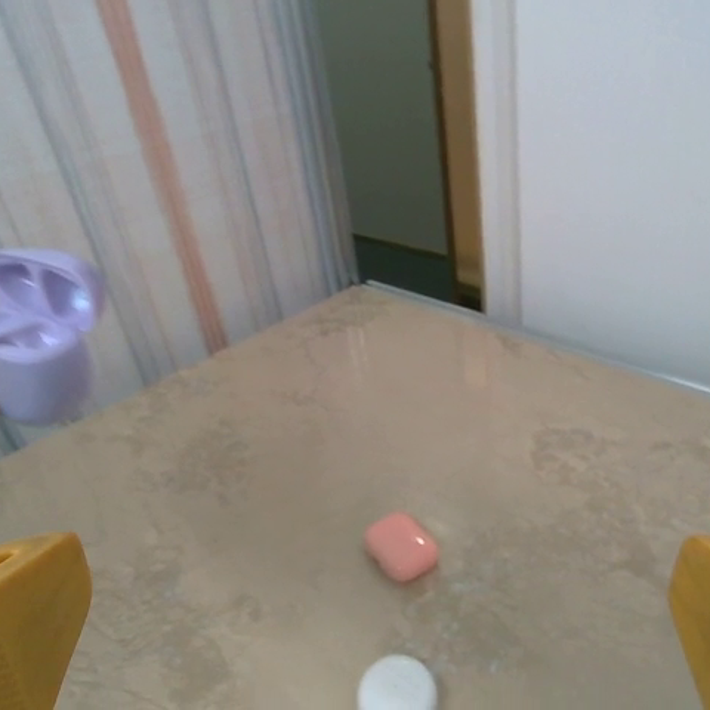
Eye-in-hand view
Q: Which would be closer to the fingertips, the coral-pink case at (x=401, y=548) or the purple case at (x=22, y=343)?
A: The purple case is the nearer one.
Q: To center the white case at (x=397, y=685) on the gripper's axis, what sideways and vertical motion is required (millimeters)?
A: About 12 mm right and 273 mm down.
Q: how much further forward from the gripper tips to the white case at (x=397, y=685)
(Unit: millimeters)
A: About 158 mm, forward only.
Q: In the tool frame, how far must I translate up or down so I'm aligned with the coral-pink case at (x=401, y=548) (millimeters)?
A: Move 267 mm down.
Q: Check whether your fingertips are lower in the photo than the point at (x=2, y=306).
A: Yes.
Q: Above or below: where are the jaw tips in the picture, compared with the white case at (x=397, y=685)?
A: The jaw tips appear above the white case at (x=397, y=685) in the picture.
